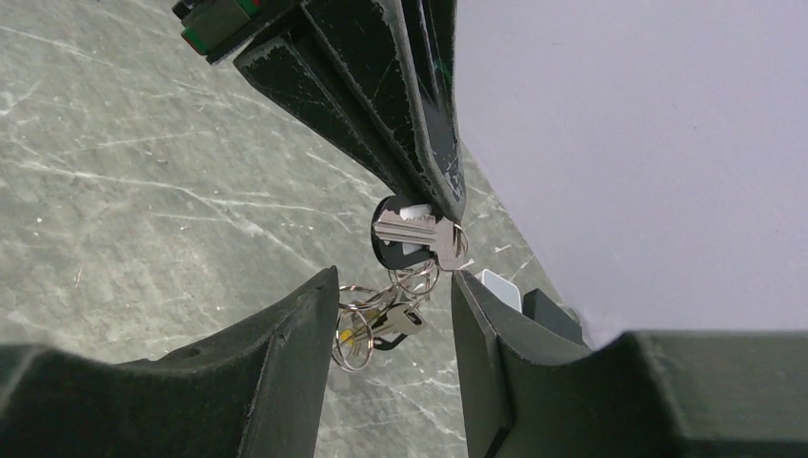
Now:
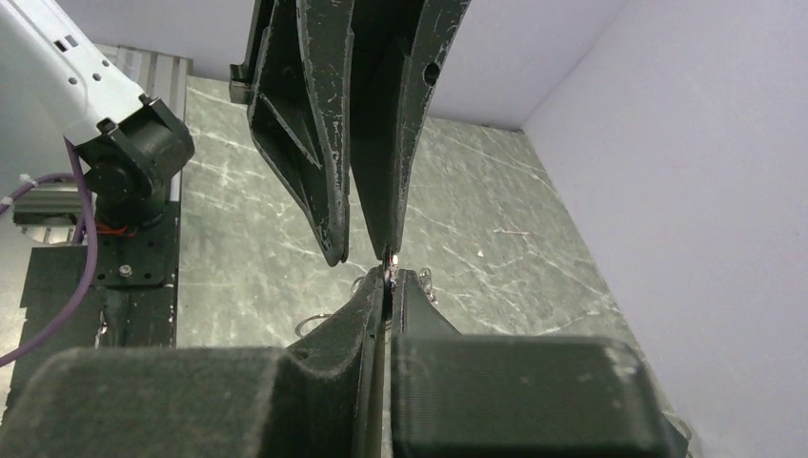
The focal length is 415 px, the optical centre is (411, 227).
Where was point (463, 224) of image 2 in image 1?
hidden
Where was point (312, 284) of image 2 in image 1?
[99, 226]
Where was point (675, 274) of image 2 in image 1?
[559, 163]
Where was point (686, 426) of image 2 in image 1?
[574, 312]
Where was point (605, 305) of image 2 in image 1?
[492, 206]
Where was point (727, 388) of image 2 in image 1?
[611, 270]
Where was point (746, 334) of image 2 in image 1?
[628, 215]
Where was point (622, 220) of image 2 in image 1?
[502, 111]
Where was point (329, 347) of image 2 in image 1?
on the gripper
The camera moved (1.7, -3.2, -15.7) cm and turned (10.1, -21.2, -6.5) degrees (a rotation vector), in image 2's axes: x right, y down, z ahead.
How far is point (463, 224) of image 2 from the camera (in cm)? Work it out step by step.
In image 1: hidden, so can't triangulate
Depth ≈ 70.1 cm
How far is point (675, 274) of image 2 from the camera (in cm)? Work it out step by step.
In image 1: (559, 163)
Lens distortion: small
With the camera's turn undone = (559, 163) rotated by (-10.1, 21.2, 6.5) degrees = (771, 262)
Disparity in x = 771 − 675 = 96 px
Pixels from centre = 771 − 411 = 360 px
Depth = (focal length × move right − pixels from centre × move ahead) ÷ disparity = (415 × 1.7 − 360 × (-15.7)) ÷ 96 = (705.5 − (-5652)) ÷ 96 = 6357.5 ÷ 96 = 66.2 cm
